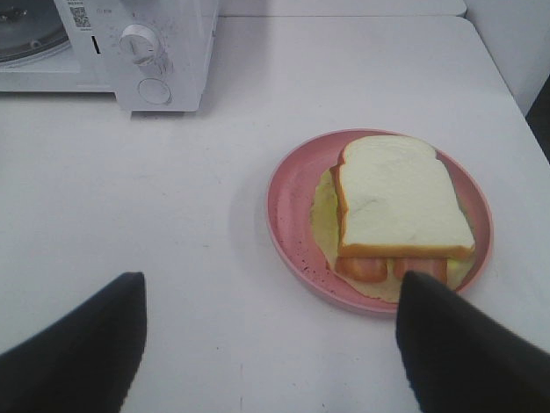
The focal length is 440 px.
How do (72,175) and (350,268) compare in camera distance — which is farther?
(72,175)

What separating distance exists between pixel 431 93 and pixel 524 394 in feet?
1.814

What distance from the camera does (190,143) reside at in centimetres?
50.9

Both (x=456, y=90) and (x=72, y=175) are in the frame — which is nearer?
(x=72, y=175)

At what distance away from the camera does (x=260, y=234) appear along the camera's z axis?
1.419 feet

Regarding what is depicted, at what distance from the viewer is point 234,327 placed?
1.231ft

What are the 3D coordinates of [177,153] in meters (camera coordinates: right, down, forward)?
(-0.112, -0.061, 0.499)

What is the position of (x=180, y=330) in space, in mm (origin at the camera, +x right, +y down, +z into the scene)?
(-79, 104, 374)

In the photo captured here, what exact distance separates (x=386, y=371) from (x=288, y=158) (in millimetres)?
217

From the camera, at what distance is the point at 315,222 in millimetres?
417

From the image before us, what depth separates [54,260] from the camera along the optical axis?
1.364 feet

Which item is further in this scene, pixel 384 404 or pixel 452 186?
pixel 452 186

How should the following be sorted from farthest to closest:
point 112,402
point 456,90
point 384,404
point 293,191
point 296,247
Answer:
1. point 456,90
2. point 293,191
3. point 296,247
4. point 384,404
5. point 112,402

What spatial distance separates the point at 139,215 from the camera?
17.57 inches

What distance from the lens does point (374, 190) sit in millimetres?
395

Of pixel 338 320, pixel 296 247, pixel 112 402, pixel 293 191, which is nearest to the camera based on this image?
pixel 112 402

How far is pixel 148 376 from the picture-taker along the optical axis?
352 millimetres

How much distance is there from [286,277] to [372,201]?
103 mm

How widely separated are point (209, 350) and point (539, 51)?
0.489 m

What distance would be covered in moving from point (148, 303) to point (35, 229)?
14.8 cm

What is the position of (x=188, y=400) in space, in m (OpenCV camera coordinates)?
(-0.066, 0.147, 0.341)

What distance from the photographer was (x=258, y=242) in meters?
0.426

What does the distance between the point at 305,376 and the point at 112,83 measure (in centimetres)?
36.5
